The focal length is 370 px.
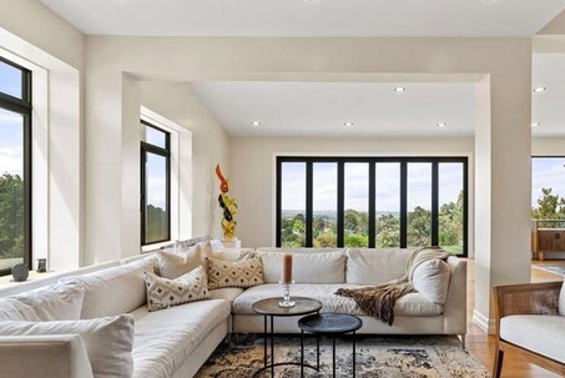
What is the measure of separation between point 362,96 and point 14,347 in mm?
4940

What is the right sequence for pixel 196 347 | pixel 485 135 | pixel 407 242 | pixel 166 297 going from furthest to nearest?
pixel 407 242
pixel 485 135
pixel 166 297
pixel 196 347

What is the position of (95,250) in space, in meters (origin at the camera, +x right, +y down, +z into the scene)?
(-1.68, 0.57, 3.60)

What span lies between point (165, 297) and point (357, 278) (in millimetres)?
1760

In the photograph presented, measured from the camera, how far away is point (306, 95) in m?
5.48

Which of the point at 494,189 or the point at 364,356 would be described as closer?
the point at 364,356

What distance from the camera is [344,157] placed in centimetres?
804

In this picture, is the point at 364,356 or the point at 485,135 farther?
the point at 485,135

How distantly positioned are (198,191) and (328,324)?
13.5ft

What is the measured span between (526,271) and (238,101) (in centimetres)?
455

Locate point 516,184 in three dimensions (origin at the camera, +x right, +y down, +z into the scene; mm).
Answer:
(2215, -50, 3257)

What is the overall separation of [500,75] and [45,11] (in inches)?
153

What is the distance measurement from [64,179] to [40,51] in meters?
1.03

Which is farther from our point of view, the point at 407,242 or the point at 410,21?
the point at 407,242

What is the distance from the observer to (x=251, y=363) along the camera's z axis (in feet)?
8.90

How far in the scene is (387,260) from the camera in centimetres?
359

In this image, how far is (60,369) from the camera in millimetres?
1269

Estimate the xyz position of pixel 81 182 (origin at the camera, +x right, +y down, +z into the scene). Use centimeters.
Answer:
(-178, -4, 361)

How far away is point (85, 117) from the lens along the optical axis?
3695mm

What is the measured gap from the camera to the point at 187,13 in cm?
328

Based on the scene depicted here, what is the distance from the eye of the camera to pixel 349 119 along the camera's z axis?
21.2ft

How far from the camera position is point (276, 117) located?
661 cm

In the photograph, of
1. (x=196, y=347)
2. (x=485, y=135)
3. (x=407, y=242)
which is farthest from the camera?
(x=407, y=242)
